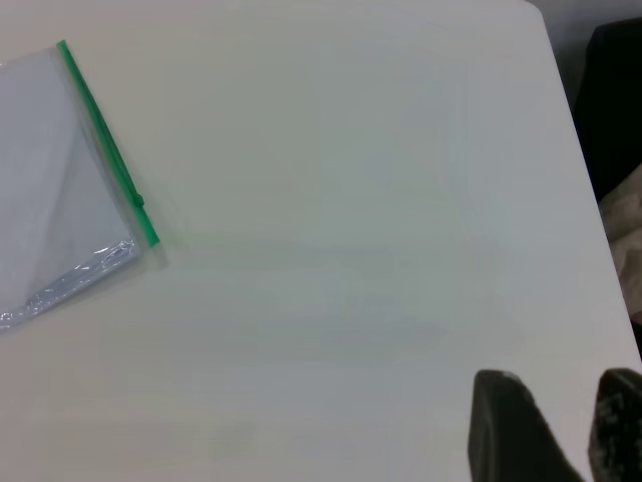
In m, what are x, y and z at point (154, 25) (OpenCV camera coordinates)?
(-0.183, -0.252, 0.701)

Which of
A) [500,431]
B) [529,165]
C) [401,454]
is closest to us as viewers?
[500,431]

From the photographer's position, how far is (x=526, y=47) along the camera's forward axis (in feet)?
2.286

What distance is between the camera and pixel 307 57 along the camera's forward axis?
26.78 inches

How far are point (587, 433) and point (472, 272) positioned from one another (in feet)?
0.511

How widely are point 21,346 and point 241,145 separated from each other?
0.888ft

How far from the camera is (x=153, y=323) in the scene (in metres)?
0.511

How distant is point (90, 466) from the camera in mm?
450

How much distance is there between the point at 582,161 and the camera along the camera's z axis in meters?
0.615

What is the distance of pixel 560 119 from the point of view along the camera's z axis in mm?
642

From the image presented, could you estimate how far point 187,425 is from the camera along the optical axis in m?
0.467

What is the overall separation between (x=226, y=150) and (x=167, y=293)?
16.5 cm

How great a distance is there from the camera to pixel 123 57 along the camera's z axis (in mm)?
673

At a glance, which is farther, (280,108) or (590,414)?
(280,108)

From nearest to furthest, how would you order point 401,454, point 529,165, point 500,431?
1. point 500,431
2. point 401,454
3. point 529,165

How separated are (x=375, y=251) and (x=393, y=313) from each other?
6.3cm

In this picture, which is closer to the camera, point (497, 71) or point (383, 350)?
point (383, 350)

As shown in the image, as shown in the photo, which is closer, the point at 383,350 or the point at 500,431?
the point at 500,431

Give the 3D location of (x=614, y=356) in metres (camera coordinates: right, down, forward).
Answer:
(0.246, 0.091, 0.506)

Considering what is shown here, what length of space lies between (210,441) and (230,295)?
122 mm

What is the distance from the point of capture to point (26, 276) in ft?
1.734

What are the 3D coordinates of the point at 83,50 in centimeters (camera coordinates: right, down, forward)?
(-25.4, -21.5, 67.7)

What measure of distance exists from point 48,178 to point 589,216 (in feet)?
1.680
